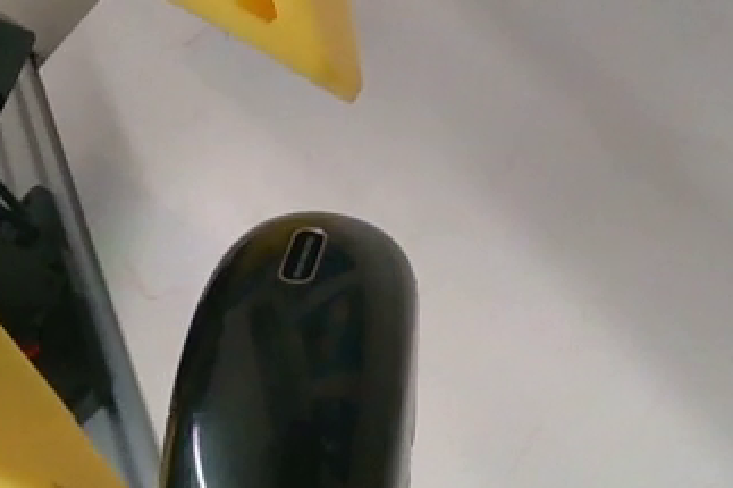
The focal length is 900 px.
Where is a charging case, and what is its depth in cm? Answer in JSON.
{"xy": [293, 455], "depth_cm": 6.6}
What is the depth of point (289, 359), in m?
0.068
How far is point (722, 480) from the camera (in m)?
0.254
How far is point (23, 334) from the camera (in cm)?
49.4
